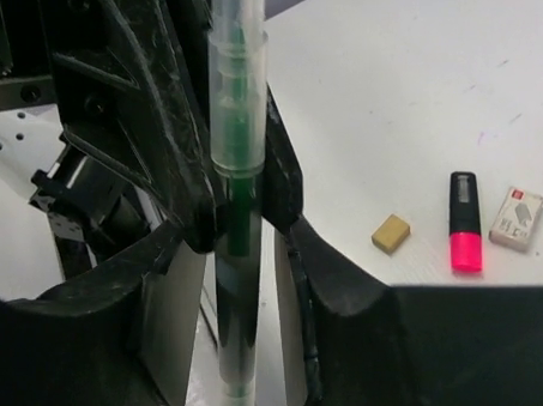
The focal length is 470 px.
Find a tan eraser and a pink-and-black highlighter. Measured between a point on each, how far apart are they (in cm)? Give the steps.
Tan eraser: pixel (392, 234), depth ≈ 44.8 cm
Pink-and-black highlighter: pixel (464, 192), depth ≈ 45.3 cm
Difference in the image plane ≈ 8.2 cm
Depth difference = 45.3 - 44.8 = 0.5 cm
Distance = √(difference in the image plane² + depth difference²) = √(8.2² + 0.5²) = 8.2 cm
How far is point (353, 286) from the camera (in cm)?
7.8
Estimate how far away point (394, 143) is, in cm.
52.7
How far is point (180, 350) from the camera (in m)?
0.094
